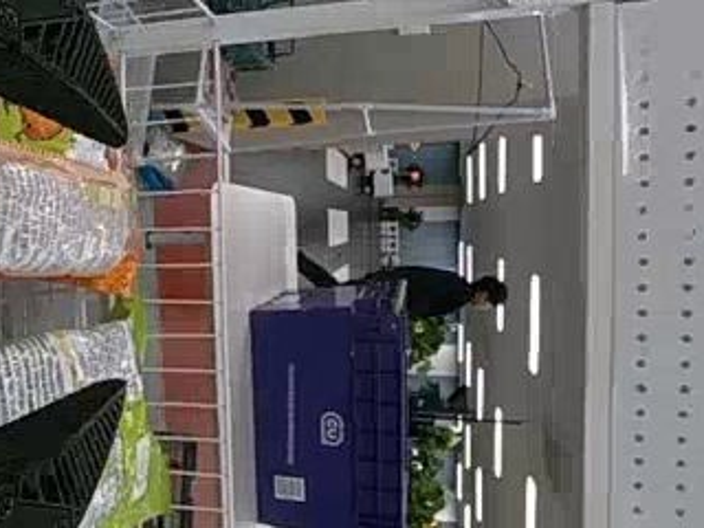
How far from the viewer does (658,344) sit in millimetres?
311

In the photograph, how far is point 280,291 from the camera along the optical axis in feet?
4.140

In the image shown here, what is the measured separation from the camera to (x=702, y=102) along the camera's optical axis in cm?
29.9

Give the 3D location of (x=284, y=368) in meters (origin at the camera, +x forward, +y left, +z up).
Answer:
(1.016, 0.146, -0.224)

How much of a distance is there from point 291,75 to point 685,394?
194.6 centimetres

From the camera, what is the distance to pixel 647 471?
0.319 metres

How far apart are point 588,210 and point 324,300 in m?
0.818

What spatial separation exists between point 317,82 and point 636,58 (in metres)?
1.819

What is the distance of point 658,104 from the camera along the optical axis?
30.1 cm

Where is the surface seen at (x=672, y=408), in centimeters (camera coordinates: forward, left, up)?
(31.4, -20.0, -9.1)

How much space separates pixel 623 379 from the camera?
0.314m

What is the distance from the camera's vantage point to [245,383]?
102.9 cm

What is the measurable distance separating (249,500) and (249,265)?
53.3 centimetres

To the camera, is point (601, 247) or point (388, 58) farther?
point (388, 58)

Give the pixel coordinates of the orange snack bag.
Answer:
[29,207]

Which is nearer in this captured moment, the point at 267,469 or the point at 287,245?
the point at 267,469

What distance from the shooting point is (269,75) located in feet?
6.563
